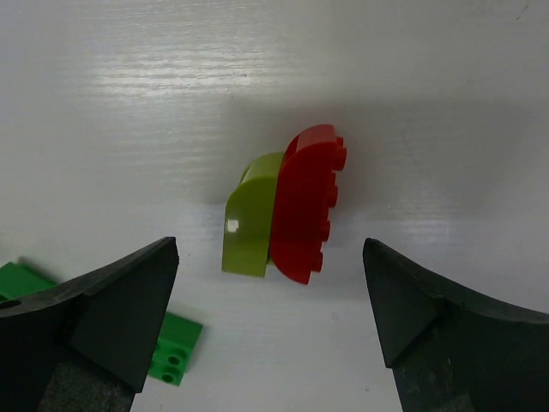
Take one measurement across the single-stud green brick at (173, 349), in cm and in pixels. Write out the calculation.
Real size ≈ 3.7 cm
Opposite edges: (163, 380), (184, 319)
Size in the image = √((184 − 163)² + (380 − 319)²) = 65 px
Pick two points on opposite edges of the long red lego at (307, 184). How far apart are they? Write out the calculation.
Real size ≈ 6.4 cm
Opposite edges: (287, 276), (321, 125)
Size in the image = √((321 − 287)² + (276 − 125)²) = 155 px
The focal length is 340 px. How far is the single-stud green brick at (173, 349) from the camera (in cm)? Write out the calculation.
Depth = focal length × real size / size in the image = 340 × 3.7 / 65 = 19.4 cm
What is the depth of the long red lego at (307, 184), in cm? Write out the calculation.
Depth = focal length × real size / size in the image = 340 × 6.4 / 155 = 14.0 cm
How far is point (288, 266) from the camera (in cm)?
14.1
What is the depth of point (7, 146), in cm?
16.4
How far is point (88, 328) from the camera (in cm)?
8.3
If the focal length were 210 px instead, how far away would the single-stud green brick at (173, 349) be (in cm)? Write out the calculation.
Depth = focal length × real size / size in the image = 210 × 3.7 / 65 = 12.0 cm
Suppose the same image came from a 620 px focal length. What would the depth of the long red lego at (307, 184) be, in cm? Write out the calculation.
Depth = focal length × real size / size in the image = 620 × 6.4 / 155 = 25.6 cm
